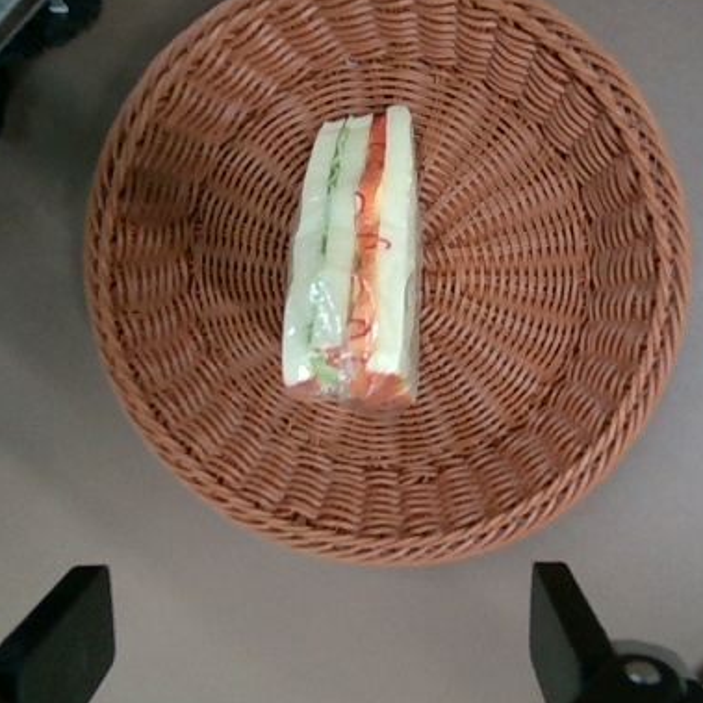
Would turning the camera left reduce the error in centring the basket at <579, 114>?
No.
Does dragging the basket at <579, 114> leftward take it away from the middle of the image?
No.
